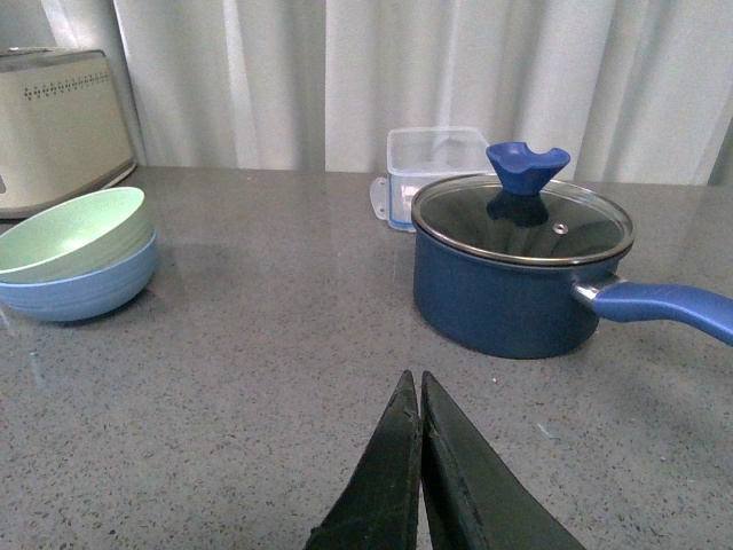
camera to the surface at (204, 37) distance pls

66.3 cm

The surface at (93, 288) is how far from the camera?

35.0 cm

Is a long handle visible? True or false?

true

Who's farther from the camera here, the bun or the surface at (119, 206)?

can't see any bun

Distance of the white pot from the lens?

not in view

Which is nearer to us in this shot, the dark navy pot or the surface at (263, 344)?

the dark navy pot

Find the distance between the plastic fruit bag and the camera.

not in view

